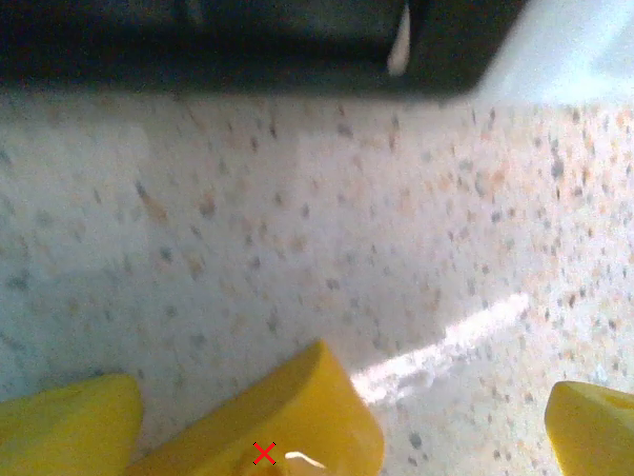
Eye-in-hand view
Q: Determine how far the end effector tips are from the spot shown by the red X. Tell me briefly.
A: Roughly 2.0 centimeters.
